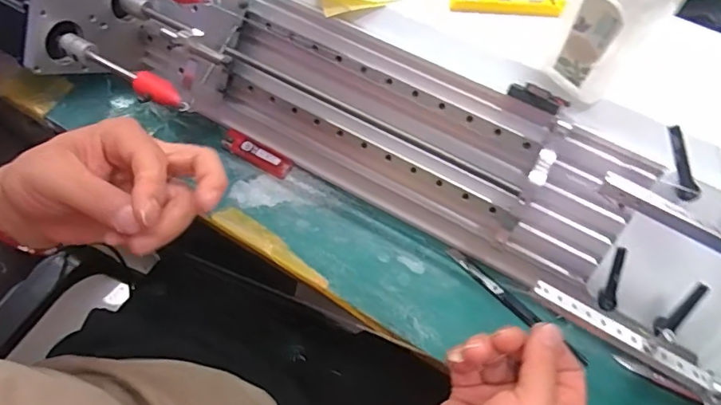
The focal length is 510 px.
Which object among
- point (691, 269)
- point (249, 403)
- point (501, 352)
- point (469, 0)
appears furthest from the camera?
point (249, 403)

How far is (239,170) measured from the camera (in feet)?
1.716

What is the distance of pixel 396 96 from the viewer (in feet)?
1.426

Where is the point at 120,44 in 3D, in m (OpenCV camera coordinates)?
(-0.235, -0.154, 0.496)

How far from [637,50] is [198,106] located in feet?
1.307

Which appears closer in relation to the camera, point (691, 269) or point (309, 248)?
point (691, 269)

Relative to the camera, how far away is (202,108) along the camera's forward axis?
1.708 ft

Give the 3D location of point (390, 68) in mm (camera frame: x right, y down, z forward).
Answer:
(25, -114, 433)

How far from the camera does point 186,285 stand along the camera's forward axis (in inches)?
24.27

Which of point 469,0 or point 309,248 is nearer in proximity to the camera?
point 469,0

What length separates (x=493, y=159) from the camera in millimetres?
415

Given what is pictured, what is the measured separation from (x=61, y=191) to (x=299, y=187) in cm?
23.9

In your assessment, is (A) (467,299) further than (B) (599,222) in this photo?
Yes

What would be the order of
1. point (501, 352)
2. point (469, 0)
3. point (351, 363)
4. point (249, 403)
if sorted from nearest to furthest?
1. point (501, 352)
2. point (469, 0)
3. point (249, 403)
4. point (351, 363)

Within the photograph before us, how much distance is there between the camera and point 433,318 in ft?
1.493

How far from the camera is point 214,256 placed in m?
0.653

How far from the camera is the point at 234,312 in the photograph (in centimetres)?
60.7

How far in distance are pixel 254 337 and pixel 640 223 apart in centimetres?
42.9

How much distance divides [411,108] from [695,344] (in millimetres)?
287

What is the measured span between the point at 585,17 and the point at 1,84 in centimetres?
58.8

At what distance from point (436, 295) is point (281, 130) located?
220 mm

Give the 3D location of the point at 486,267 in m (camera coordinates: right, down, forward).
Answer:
(0.116, 0.060, 0.470)

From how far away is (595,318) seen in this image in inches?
13.12
